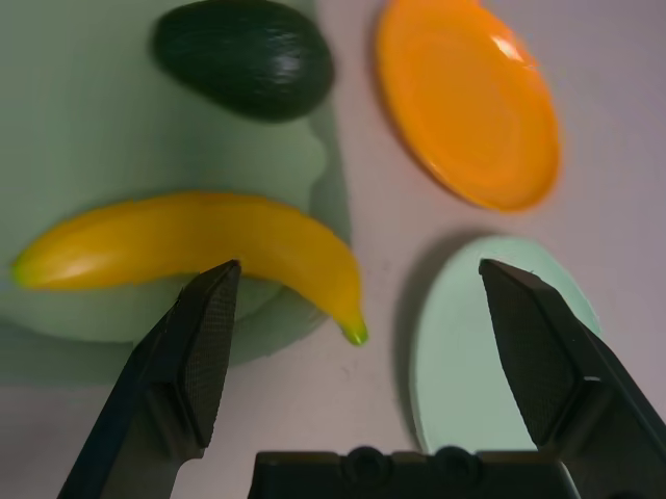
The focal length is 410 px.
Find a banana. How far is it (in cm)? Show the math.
Pixel: (185, 233)
Opposite edges: (55, 227), (359, 279)
Span in the image = √((359 - 55)² + (279 - 227)²) = 308 px
Physical span ≈ 14.7 cm
Depth = focal length × physical span / span in the image = 410 × 14.7 / 308 = 19.6 cm
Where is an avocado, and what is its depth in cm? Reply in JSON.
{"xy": [255, 56], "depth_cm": 20.5}
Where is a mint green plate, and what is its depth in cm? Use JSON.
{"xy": [463, 404], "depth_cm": 24.9}
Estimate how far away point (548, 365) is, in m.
0.087
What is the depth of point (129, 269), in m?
0.181
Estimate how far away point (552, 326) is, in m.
0.088
